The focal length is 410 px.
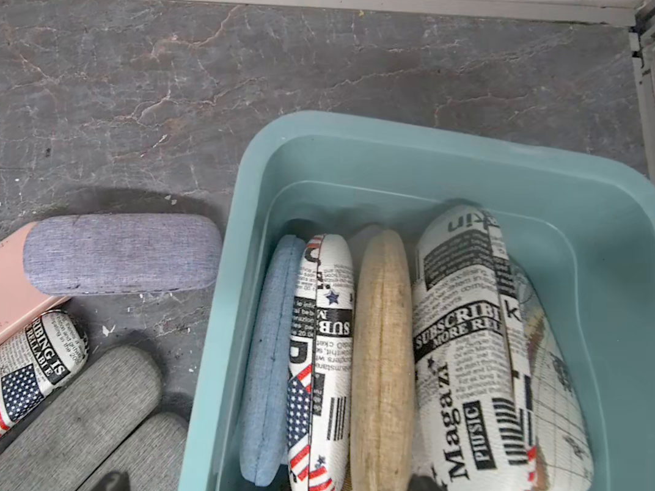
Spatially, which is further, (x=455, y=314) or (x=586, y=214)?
(x=586, y=214)

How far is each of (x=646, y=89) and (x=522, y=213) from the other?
36.7cm

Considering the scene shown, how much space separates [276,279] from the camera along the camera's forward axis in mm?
270

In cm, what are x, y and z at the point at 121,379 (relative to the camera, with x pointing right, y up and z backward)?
(-16.7, -10.1, -30.8)

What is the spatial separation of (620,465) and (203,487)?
209 mm

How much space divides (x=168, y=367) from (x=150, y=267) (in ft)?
0.287

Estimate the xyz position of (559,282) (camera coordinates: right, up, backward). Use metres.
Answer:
(0.147, -0.023, -0.288)

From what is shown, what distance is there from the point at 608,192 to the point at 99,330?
1.246 ft

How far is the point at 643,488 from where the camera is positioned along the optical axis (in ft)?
0.705

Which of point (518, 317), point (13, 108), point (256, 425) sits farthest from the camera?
point (13, 108)

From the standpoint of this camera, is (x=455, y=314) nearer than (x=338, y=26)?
Yes

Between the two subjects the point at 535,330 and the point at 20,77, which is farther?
the point at 20,77

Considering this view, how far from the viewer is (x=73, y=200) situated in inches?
14.38

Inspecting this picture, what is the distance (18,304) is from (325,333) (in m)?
0.265

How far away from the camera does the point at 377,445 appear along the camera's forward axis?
219 mm

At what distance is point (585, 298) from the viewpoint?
10.55 inches

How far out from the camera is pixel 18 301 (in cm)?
31.0

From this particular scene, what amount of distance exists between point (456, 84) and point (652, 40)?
244mm

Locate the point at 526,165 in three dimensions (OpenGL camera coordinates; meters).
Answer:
(0.102, 0.039, -0.234)

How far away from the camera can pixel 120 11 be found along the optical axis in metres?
0.418

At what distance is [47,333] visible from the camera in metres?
0.307

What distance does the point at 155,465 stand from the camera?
0.295 metres

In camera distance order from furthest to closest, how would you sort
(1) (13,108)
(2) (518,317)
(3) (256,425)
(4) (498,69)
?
(4) (498,69)
(1) (13,108)
(3) (256,425)
(2) (518,317)
